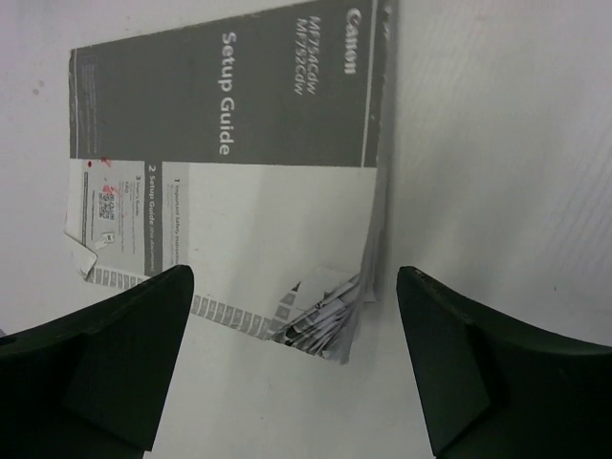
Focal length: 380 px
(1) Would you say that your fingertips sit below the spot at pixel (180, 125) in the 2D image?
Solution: yes
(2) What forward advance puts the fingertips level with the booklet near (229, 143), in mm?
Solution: approximately 106 mm
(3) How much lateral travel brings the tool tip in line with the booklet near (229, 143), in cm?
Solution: left by 4.2 cm
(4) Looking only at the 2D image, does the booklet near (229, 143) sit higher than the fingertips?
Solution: yes
